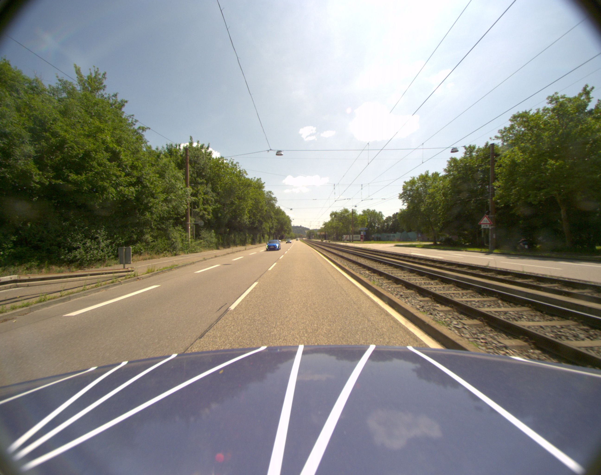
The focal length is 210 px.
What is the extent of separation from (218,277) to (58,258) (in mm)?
7544

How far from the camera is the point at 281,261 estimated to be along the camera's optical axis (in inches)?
609

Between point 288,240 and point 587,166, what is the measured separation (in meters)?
62.9

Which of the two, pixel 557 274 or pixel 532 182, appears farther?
pixel 532 182

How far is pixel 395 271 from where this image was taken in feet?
31.4

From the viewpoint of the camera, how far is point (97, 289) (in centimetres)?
727

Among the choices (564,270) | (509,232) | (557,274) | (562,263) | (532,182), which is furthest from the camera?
(509,232)

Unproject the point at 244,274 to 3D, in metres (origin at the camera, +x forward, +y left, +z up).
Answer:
(10.28, 2.76, -1.66)

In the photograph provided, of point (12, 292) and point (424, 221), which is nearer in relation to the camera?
point (12, 292)

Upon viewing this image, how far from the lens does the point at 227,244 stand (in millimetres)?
35427

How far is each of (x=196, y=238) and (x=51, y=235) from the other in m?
16.8

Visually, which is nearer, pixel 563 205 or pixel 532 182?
pixel 532 182

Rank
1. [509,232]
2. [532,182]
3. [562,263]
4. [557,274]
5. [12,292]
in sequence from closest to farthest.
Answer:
[12,292], [557,274], [562,263], [532,182], [509,232]

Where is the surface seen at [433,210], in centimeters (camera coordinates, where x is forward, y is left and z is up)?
(3440, -2149, 484)

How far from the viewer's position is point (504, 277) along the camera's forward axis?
7.84 metres

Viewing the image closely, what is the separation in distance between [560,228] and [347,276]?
2864 centimetres

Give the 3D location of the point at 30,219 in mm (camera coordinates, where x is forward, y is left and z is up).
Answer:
(9005, 11562, 887)

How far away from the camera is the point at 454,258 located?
50.9 ft

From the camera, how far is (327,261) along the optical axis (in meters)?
13.9

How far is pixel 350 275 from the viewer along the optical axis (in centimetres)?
832

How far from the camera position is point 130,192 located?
1245cm

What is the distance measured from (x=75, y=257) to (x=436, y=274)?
16.4 metres

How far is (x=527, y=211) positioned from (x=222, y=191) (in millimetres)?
41409
